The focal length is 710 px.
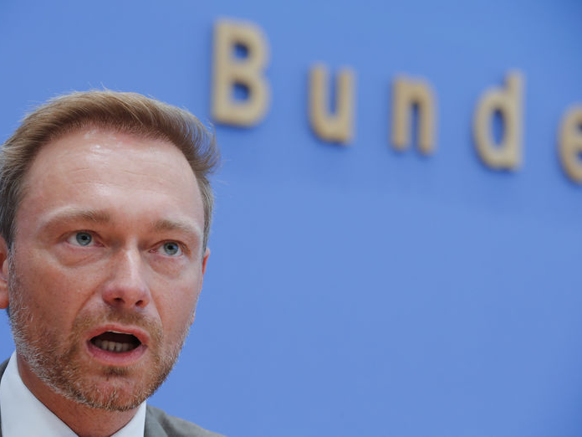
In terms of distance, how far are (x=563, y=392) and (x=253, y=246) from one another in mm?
1409

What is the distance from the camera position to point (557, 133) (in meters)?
2.81

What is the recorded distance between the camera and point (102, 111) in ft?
3.46

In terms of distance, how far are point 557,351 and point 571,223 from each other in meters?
0.50

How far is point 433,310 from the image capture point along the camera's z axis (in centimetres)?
247

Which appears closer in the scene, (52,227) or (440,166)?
(52,227)

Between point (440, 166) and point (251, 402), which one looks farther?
point (440, 166)

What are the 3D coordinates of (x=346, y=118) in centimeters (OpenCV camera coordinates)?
(18, -32, 231)

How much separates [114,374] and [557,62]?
8.13 feet

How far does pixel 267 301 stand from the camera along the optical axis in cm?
217

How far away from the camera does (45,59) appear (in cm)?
189

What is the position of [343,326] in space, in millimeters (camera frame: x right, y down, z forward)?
(168, 347, 2297)

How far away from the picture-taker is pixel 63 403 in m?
1.00

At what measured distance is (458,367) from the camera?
2.50m

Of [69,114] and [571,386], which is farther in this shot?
[571,386]

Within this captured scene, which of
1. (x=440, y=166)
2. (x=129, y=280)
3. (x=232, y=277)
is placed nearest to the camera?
(x=129, y=280)

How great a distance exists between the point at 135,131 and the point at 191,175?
11cm

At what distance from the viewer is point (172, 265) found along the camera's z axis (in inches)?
40.1

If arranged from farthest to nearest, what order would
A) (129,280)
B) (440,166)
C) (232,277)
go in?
(440,166), (232,277), (129,280)

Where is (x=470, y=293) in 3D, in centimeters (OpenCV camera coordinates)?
(64, 27, 255)

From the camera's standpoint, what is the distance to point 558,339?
108 inches

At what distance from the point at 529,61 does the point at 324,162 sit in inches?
41.9

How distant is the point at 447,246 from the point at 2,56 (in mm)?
1559
